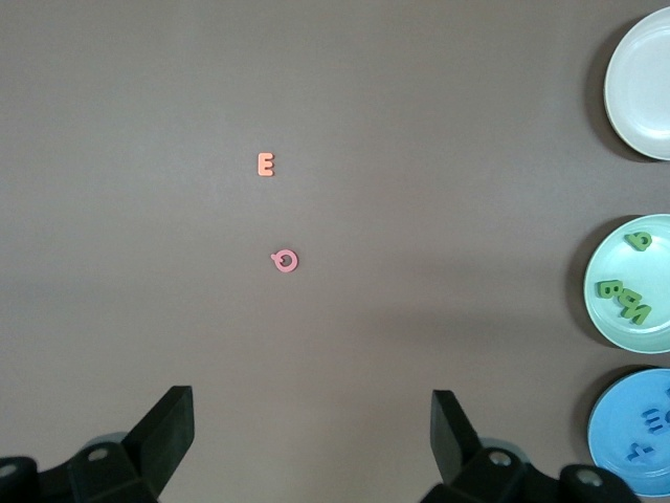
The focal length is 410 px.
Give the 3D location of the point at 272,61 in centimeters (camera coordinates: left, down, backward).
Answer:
(9.1, -27.1, -56.2)

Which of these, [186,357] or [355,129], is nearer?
[355,129]

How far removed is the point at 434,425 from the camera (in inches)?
5.60

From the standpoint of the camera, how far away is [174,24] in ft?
1.83

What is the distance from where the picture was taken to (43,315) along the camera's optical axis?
2.007 ft

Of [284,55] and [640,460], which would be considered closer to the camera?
[284,55]

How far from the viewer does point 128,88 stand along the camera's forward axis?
571 mm

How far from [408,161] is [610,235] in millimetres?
294

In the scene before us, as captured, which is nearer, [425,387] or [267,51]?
[267,51]

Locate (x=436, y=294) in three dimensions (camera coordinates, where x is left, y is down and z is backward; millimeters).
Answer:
(-143, 57, -595)

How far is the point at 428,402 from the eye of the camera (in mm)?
613

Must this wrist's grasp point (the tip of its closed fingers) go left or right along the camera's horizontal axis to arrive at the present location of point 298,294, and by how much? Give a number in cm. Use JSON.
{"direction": "left", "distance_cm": 4.8}

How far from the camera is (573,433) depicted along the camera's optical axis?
0.61m

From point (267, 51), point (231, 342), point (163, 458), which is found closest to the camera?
point (163, 458)

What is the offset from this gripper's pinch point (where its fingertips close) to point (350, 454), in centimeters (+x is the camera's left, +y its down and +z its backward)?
(-2.9, 24.5, -46.1)

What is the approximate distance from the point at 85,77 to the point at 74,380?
1.485 feet

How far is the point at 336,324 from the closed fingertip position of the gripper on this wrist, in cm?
44.0

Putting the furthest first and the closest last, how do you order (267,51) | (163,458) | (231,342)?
(231,342), (267,51), (163,458)

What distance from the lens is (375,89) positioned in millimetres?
563

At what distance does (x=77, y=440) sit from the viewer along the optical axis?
63.4cm

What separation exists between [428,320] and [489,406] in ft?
0.54

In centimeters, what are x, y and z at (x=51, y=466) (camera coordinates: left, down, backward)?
(45.5, 33.4, -63.9)

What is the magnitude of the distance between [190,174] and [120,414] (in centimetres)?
38.8

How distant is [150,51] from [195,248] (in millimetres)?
283

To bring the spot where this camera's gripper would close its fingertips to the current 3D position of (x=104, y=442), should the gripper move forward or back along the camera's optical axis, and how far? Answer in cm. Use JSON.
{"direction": "back", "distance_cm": 5.6}

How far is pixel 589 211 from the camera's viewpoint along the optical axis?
575 millimetres

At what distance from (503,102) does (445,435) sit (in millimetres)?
547
